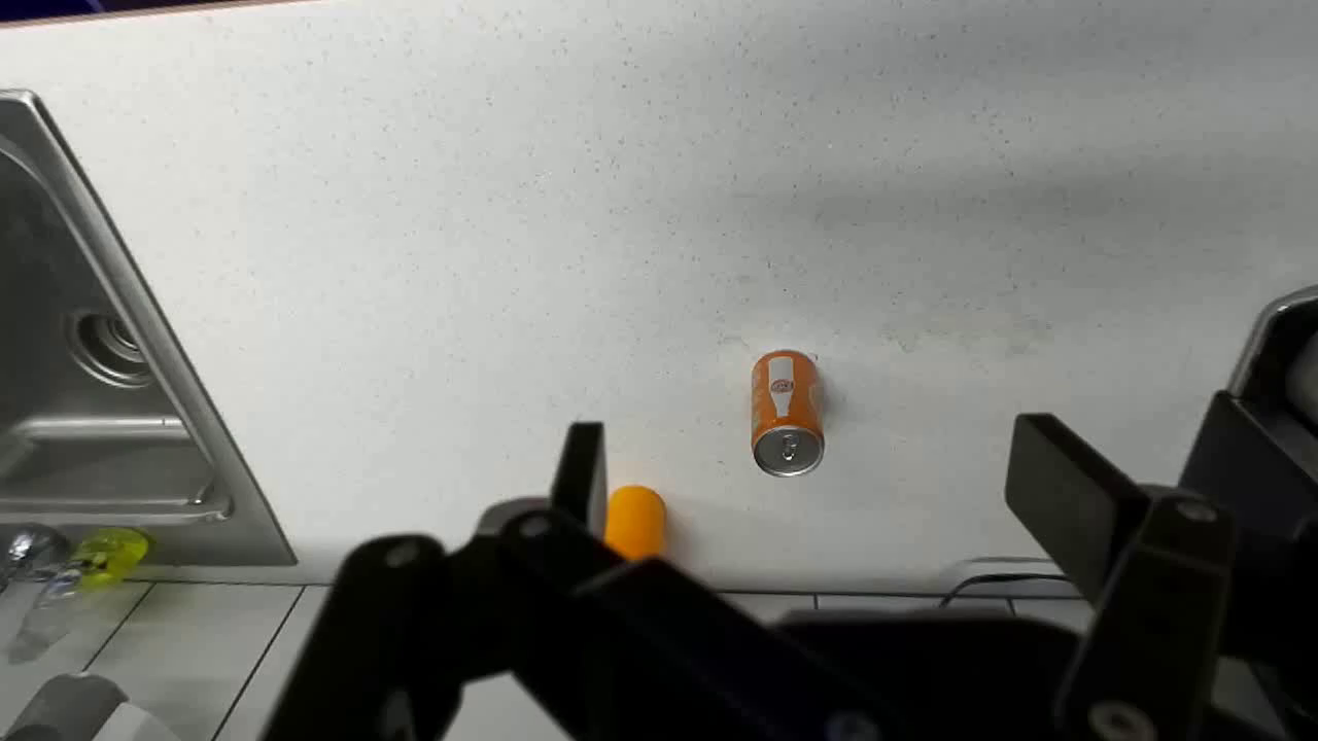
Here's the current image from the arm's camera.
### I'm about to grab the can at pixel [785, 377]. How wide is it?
Just about 5.1cm.

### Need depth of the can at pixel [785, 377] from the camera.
Depth: 60.5cm.

